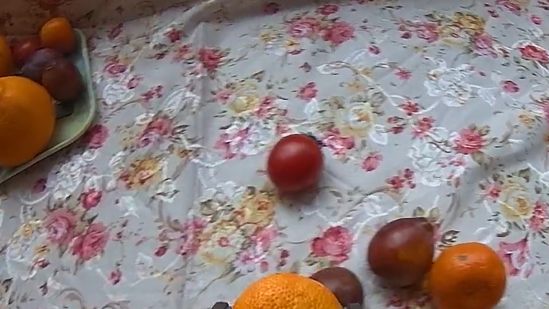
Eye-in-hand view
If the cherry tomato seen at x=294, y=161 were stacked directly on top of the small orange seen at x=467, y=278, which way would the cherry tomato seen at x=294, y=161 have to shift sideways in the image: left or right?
right
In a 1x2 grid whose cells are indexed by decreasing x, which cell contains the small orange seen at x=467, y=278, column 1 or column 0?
column 0
